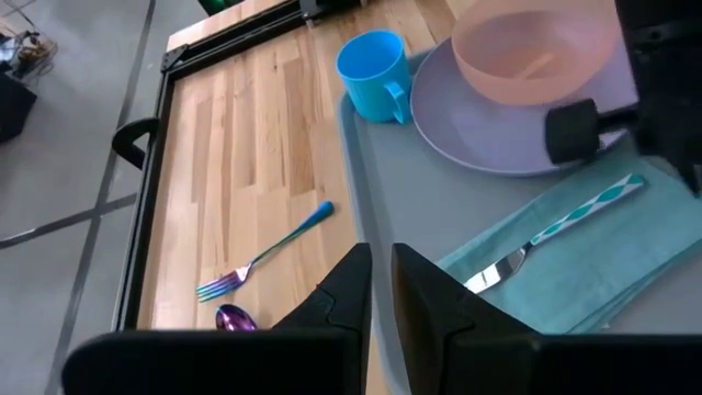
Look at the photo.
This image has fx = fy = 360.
Between pixel <126, 79> and the knife near <548, 230>, the one lying at greater depth is pixel <126, 79>.
Between pixel <355, 119> and pixel <423, 260>, the one lying at greater depth is pixel <355, 119>.
Between pixel <49, 171> and pixel <66, 337>, the one lying at greater depth is pixel <49, 171>.
